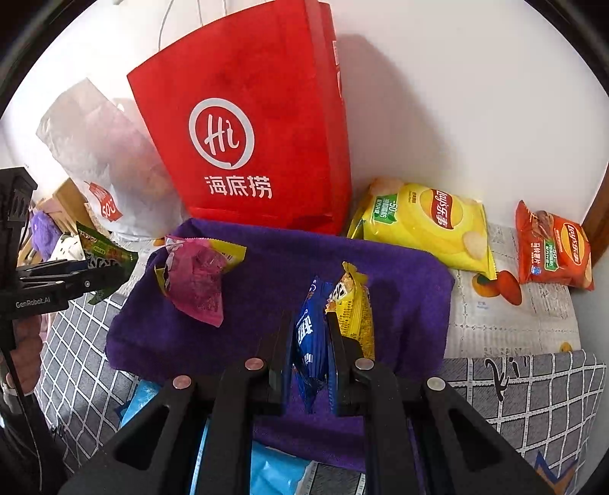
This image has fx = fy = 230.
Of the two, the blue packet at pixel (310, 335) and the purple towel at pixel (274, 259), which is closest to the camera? the blue packet
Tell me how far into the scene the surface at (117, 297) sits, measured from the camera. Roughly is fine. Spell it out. two hundred sixty-three millimetres
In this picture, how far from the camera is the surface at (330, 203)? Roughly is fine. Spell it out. two hundred twenty-eight millimetres
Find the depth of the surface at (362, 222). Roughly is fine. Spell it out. two hundred fifty-four millimetres
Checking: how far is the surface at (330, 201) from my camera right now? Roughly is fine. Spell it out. two hundred twenty-five millimetres
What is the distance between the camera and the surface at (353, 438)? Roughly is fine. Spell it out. one hundred forty-one millimetres
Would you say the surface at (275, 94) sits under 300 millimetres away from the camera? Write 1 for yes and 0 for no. 1
